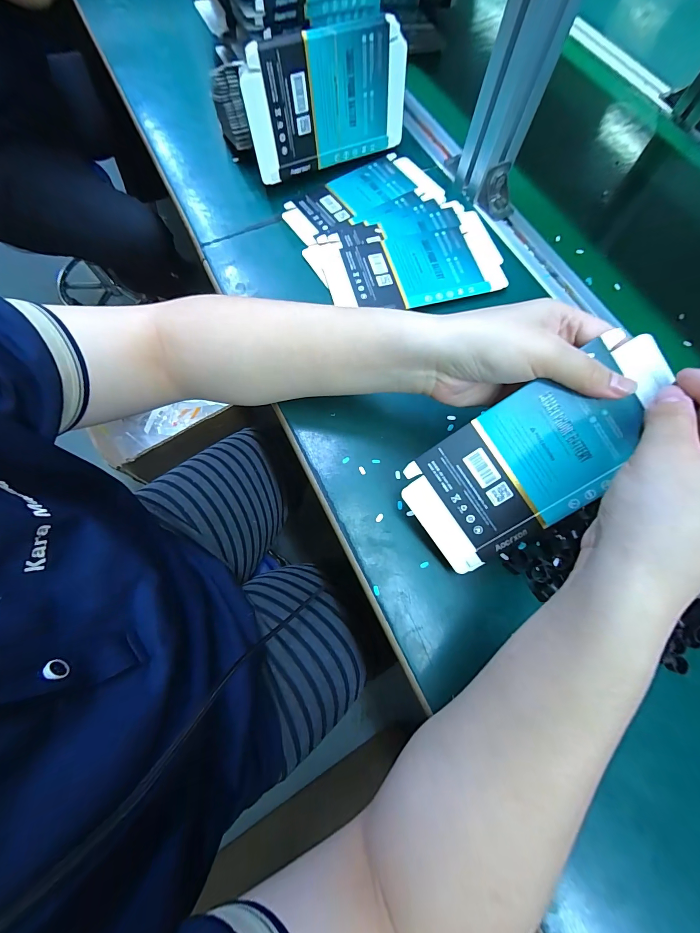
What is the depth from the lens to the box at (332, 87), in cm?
33.0
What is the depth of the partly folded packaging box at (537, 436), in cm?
21.8
